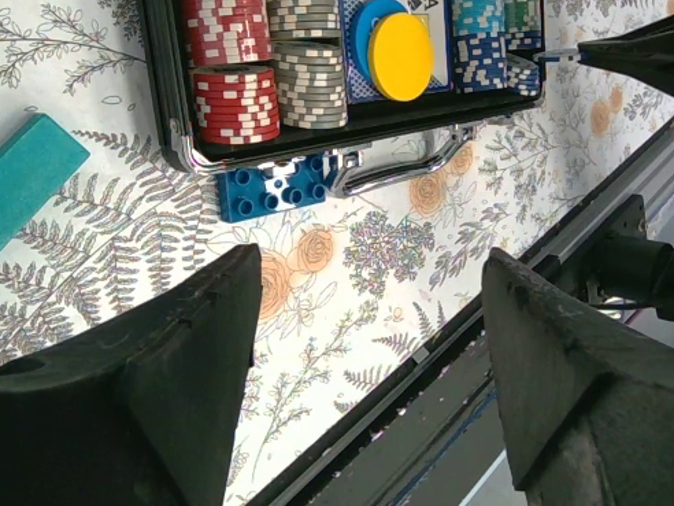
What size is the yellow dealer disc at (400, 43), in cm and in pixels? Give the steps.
True size ≈ 5.0 cm
Endpoints: (400, 13), (400, 100)
Size in the image = 100 − 13 = 87 px
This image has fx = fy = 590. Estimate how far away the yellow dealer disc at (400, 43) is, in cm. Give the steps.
Distance = focal length × true size / size in the image = 590 × 5.0 / 87 = 33.9 cm
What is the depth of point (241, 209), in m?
0.309
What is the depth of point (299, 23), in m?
0.283
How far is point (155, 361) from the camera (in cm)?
7.9
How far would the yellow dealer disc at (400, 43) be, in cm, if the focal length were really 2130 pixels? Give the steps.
Distance = focal length × true size / size in the image = 2130 × 5.0 / 87 = 122.4 cm
